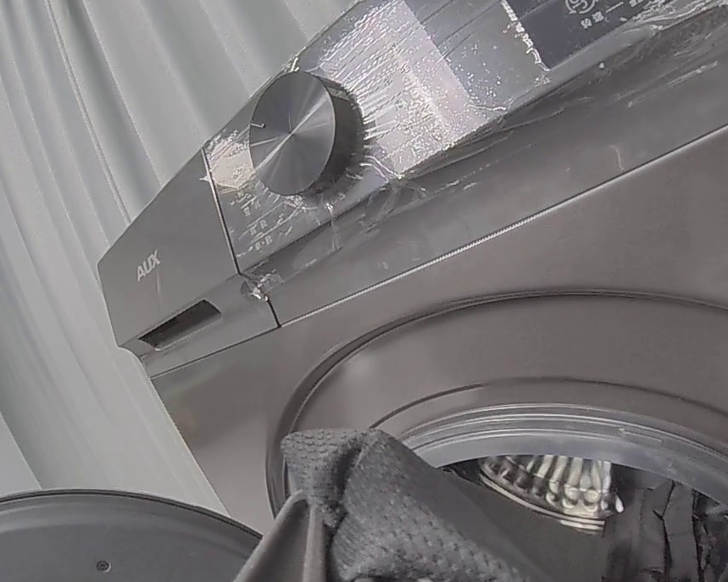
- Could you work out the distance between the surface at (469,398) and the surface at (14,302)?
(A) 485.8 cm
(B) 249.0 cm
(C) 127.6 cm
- (B)
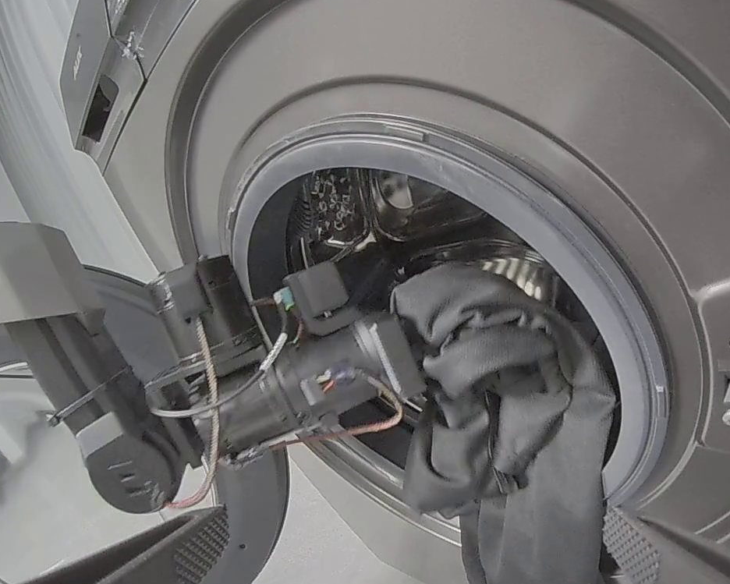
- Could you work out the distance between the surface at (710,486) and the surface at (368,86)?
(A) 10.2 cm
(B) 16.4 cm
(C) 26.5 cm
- (C)
